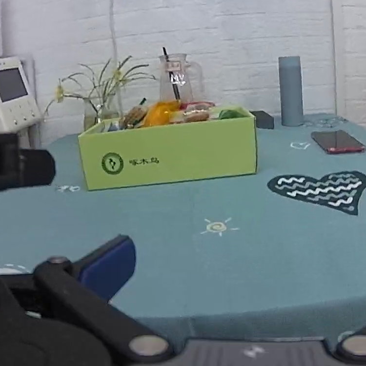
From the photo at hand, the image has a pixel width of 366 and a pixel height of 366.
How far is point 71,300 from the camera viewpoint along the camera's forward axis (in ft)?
0.247

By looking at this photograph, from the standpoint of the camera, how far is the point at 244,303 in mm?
281

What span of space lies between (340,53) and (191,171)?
0.737m

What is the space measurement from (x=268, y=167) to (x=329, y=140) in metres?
0.198

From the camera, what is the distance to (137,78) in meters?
1.075

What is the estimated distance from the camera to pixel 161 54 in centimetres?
106.1

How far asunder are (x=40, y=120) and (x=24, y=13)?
0.367 m

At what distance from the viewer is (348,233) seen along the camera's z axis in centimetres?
35.4

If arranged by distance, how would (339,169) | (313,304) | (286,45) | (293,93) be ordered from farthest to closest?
(286,45), (293,93), (339,169), (313,304)

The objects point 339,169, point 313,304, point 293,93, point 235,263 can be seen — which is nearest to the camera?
point 313,304

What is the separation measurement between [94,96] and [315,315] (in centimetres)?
89.8

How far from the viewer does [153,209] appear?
493 mm

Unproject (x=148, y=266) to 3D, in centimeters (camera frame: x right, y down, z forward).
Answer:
(-3.6, 8.3, 35.5)

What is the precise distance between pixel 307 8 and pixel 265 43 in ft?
0.573

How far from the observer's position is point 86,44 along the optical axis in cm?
107.3

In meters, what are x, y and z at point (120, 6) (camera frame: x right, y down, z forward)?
(-0.217, -0.535, 1.027)

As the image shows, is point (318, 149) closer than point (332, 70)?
Yes

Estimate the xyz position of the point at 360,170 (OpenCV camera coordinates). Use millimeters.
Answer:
(279, -17, 528)

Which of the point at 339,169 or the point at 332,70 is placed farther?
the point at 332,70

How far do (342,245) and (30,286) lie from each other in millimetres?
319

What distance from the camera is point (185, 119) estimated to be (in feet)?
2.272

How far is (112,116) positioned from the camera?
101.4 cm

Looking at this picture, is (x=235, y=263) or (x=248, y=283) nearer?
(x=248, y=283)
